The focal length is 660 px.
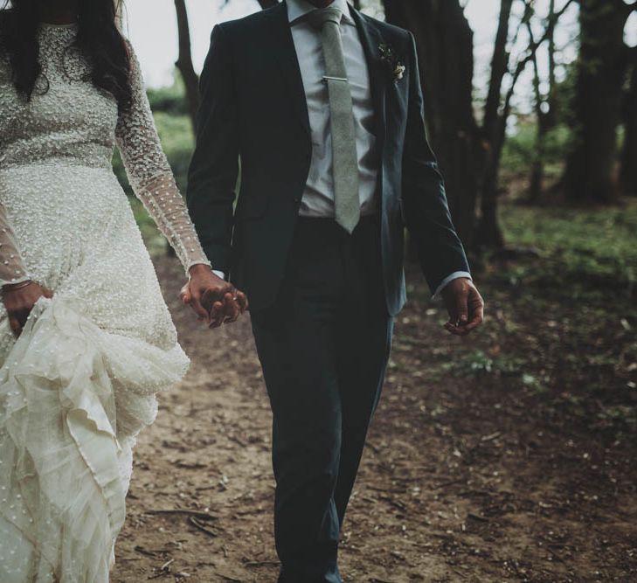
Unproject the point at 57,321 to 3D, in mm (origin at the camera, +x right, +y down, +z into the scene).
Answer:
(-781, 89, 1979)

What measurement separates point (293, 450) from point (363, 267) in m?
0.73

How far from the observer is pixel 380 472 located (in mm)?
4375

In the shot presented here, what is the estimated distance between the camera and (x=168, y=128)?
17.1 meters

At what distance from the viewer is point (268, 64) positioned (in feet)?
7.93

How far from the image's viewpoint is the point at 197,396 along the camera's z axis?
5699 millimetres

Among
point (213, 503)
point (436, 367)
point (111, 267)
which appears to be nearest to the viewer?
point (111, 267)

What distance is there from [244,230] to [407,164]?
753 mm

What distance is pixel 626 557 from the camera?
10.9 feet

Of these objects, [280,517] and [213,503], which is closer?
[280,517]

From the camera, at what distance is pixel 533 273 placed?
8.34m

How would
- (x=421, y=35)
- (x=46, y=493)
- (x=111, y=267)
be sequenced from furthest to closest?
(x=421, y=35) → (x=111, y=267) → (x=46, y=493)

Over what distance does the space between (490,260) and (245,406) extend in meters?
4.69

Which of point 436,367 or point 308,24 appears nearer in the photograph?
point 308,24

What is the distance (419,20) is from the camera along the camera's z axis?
7.26m

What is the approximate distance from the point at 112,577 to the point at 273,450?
1.18 metres

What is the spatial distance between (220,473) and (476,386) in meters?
2.41

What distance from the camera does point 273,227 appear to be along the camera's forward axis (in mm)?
2391

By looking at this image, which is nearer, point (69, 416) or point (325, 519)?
point (69, 416)

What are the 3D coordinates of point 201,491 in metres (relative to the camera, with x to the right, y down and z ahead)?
(-0.71, 1.22, 4.03)

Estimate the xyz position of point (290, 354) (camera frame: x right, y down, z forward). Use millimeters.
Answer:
(-103, 231, 2436)

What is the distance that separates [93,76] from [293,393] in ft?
4.36

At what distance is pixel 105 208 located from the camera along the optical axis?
2.27 m
